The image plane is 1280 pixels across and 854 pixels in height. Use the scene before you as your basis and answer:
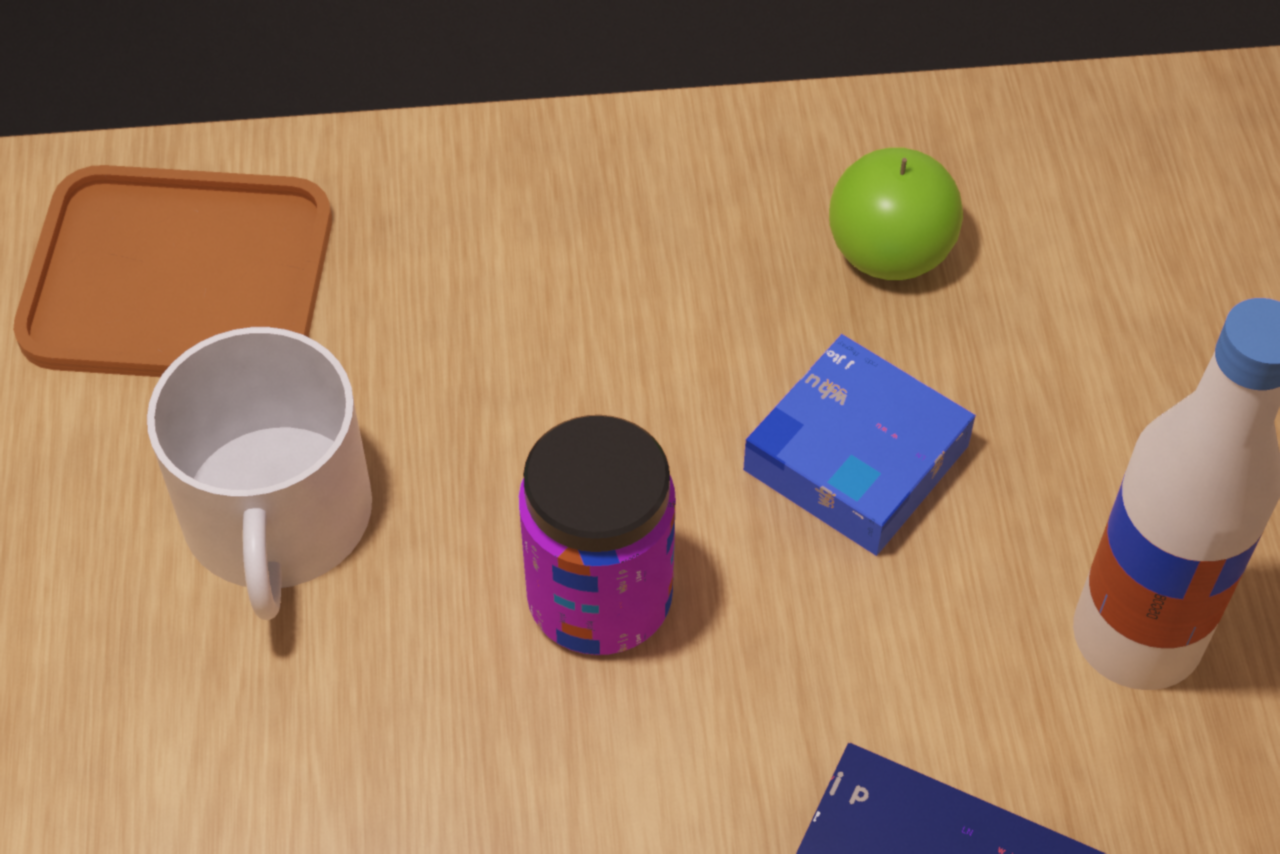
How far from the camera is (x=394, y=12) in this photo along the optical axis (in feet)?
7.79

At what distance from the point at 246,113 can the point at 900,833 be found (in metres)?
1.60

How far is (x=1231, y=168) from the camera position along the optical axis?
3.631 ft

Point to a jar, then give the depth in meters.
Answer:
[598,534], 0.856 meters

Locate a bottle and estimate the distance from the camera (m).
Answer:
(1188, 513), 0.817 m

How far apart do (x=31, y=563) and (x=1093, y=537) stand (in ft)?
1.64

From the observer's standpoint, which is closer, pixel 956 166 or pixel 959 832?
pixel 959 832

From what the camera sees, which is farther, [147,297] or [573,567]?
[147,297]

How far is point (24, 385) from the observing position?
1.02m

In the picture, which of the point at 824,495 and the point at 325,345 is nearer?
the point at 824,495

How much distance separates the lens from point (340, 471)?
0.92m

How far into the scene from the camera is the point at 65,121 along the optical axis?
2.28m

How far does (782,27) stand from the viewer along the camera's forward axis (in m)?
2.37

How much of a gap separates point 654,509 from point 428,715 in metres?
0.15

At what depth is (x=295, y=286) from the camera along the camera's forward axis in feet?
3.47

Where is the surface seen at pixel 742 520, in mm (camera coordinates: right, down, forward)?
(49, 44, 983)

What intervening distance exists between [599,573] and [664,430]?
0.498ft

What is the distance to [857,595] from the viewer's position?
960 millimetres

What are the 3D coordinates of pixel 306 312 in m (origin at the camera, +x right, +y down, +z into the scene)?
(-0.167, -0.057, 1.037)
